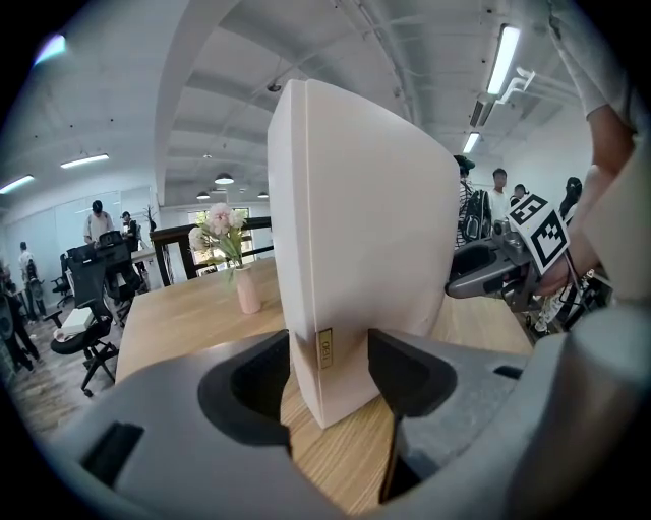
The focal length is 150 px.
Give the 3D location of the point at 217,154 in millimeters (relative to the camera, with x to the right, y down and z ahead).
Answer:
(-3595, -3349, 3827)

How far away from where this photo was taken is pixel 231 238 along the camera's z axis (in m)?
0.356

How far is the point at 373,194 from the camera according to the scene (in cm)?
8.4

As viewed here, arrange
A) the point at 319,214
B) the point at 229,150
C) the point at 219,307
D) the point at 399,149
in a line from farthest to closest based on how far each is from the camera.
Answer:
the point at 229,150, the point at 219,307, the point at 399,149, the point at 319,214

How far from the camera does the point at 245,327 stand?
1.085ft

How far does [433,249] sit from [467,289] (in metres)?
0.096

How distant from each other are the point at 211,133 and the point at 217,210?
485.6cm

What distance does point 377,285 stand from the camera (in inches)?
3.88

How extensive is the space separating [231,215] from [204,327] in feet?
0.970

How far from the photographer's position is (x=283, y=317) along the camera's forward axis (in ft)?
1.231

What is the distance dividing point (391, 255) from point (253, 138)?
5.477 m

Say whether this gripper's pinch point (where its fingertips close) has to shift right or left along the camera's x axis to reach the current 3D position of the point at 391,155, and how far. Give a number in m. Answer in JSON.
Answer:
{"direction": "right", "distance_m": 0.034}

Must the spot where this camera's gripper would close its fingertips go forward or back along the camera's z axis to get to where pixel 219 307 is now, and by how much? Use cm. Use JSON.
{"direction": "forward", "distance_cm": 30.0}

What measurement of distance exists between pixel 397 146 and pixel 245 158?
6503 mm

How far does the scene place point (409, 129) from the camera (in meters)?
0.093

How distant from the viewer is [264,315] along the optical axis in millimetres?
383

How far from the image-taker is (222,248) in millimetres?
345

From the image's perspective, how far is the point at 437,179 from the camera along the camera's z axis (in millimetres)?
115

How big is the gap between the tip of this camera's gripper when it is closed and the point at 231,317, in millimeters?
389

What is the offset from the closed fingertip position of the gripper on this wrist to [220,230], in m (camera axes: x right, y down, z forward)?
(-0.266, -0.118, 0.215)

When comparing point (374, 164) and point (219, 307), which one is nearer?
point (374, 164)

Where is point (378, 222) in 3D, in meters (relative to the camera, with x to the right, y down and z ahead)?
(0.032, -0.021, 0.090)

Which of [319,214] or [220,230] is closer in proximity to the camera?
[319,214]

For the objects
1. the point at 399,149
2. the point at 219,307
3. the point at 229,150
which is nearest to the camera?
the point at 399,149

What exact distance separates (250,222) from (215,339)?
34.88 inches

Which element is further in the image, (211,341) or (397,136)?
(211,341)

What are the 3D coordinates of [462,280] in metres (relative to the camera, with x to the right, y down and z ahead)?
(0.174, 0.031, 0.159)
